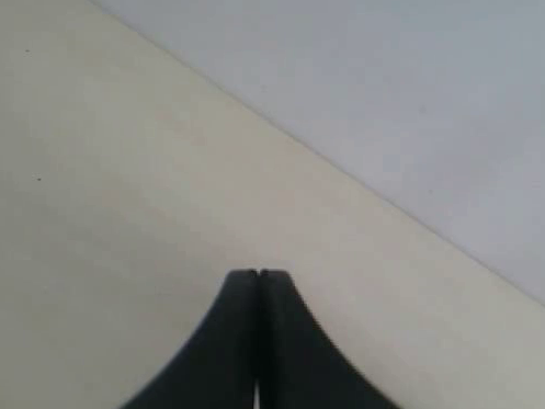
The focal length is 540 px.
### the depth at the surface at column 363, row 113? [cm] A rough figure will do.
About 64 centimetres.

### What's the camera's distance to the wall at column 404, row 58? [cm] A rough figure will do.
It's 59 centimetres away.

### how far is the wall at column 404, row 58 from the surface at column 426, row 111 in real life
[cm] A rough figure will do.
About 7 centimetres apart.

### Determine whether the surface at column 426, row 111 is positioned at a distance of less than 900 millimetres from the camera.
yes

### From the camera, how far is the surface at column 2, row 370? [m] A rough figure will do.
0.28 metres, roughly.

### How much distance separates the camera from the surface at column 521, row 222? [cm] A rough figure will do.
It's roughly 68 centimetres from the lens.

